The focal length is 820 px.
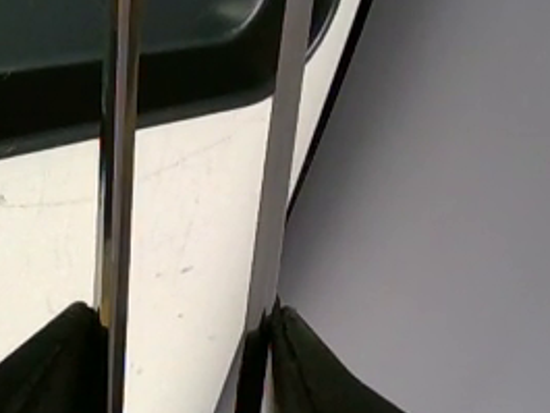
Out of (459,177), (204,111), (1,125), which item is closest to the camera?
(1,125)

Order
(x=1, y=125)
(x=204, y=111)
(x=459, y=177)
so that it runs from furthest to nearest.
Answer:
1. (x=459, y=177)
2. (x=204, y=111)
3. (x=1, y=125)

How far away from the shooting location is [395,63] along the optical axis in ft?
1.340

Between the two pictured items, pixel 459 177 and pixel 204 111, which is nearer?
pixel 204 111

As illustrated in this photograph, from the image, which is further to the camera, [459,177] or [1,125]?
[459,177]

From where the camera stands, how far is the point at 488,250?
1.283 feet

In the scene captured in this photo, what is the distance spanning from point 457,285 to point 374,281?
0.048m

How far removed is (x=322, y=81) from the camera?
1.269 ft

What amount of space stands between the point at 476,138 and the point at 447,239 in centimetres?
5.2

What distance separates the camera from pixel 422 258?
414 mm

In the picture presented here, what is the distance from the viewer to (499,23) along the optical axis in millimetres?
372

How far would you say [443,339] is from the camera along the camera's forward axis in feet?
1.352

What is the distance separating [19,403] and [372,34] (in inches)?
13.72

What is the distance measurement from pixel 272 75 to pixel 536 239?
0.490ft

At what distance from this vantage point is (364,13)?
1.351 ft

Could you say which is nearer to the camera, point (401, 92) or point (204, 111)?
point (204, 111)

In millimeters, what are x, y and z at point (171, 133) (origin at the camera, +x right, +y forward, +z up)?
(-42, 324, 29)

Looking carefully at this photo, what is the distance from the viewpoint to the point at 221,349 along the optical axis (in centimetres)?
46.5

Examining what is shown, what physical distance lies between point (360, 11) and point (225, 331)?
0.187 meters

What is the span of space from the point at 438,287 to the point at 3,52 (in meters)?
0.251

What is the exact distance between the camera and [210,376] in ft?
1.560

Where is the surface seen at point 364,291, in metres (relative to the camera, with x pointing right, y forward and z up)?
(0.047, 0.439, -0.045)

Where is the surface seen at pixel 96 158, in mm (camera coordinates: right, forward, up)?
(-66, 297, 18)
